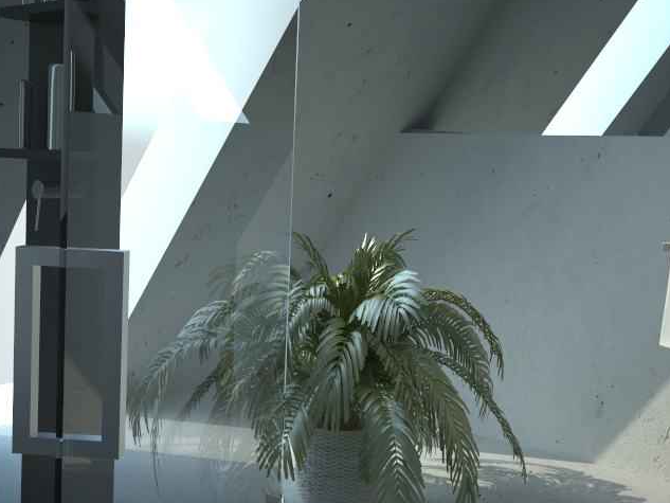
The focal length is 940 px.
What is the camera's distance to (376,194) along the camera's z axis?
4.13 m

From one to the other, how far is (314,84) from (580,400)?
1550 mm

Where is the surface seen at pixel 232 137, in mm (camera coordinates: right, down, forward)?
(-126, -141, 1162)

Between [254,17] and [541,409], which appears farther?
[541,409]

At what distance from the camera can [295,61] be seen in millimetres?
1615

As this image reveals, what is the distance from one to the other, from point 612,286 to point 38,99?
86.0 inches

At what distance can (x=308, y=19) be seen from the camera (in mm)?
3194

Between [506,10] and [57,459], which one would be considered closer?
[57,459]

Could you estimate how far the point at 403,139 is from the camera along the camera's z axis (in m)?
4.02

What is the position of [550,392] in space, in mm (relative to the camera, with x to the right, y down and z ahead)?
(835, 544, 3594)

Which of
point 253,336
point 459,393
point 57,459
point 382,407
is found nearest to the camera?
point 57,459

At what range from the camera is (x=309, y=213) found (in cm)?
405

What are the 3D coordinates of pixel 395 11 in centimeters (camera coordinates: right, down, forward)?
(22, -89, 344)

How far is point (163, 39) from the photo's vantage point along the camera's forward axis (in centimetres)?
86

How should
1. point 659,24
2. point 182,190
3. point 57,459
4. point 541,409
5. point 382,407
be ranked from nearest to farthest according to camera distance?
point 57,459 < point 182,190 < point 382,407 < point 659,24 < point 541,409

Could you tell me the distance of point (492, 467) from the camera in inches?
134

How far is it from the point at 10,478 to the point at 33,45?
1026mm

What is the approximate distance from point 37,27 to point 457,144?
211 centimetres

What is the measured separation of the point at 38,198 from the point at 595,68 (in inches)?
91.1

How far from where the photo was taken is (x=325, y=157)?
12.6 feet

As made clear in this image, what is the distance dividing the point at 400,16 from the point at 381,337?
1.26m

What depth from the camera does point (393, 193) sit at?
160 inches

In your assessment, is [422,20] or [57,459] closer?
[57,459]
